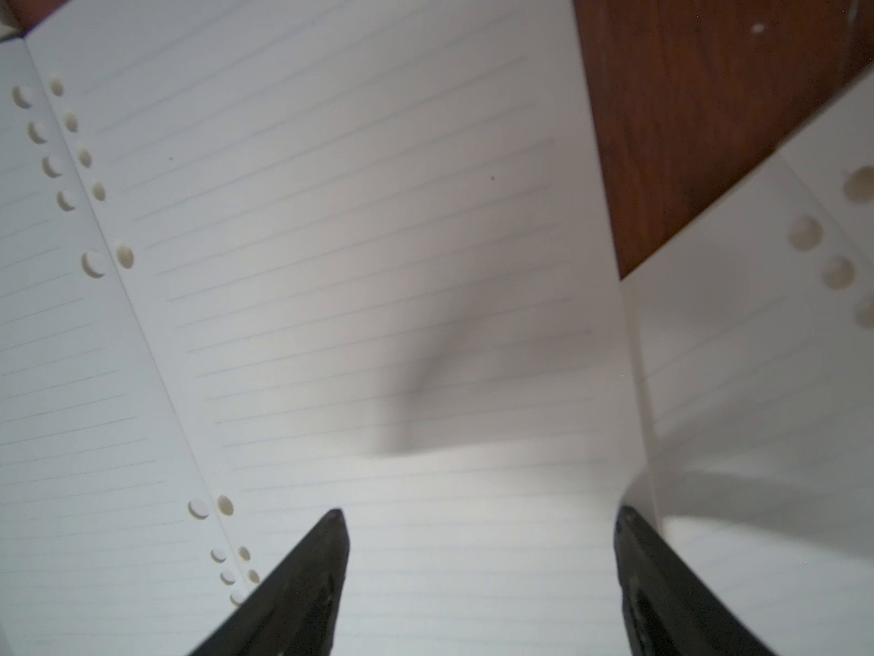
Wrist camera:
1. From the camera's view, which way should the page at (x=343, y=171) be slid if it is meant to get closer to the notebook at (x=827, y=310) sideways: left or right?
right
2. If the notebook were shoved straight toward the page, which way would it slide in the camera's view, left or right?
left
